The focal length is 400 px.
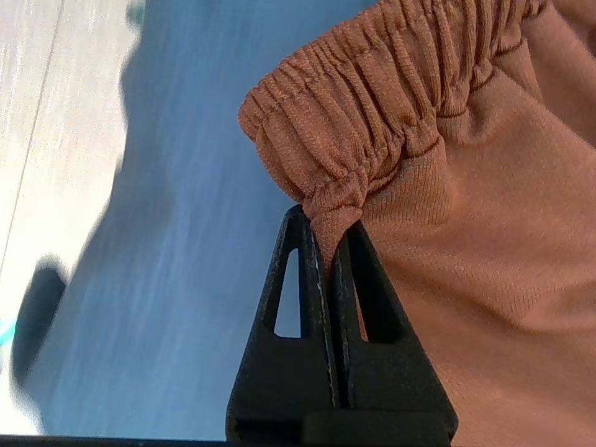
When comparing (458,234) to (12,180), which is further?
(12,180)

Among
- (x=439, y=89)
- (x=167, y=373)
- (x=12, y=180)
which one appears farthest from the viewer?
(x=12, y=180)

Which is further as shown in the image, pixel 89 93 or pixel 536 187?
pixel 89 93

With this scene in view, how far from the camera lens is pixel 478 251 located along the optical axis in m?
0.152

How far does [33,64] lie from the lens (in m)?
0.686

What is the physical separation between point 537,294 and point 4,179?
2.674 ft

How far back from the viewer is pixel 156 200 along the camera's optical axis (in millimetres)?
168

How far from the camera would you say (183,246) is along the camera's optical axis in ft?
0.548

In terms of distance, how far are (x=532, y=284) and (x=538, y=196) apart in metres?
0.033

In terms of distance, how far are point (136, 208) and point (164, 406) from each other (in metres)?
0.091

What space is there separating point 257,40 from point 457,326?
0.448 feet

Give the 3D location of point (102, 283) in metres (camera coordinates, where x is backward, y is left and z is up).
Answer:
(-0.181, 0.090, -0.028)

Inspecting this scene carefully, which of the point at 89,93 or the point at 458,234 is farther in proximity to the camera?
the point at 89,93

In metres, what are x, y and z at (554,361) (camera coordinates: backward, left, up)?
(-0.162, -0.103, -0.055)

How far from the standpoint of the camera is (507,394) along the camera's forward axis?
0.510ft

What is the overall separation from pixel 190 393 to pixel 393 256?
4.36 inches

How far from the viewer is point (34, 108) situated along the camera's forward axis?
0.690m

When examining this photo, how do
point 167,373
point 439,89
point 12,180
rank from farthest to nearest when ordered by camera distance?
1. point 12,180
2. point 167,373
3. point 439,89

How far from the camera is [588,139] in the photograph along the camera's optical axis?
0.168 m

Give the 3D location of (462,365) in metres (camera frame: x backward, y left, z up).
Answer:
(-0.151, -0.062, -0.053)

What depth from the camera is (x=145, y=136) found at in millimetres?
169

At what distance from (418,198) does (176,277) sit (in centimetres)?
10.3

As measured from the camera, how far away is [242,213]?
0.166 m
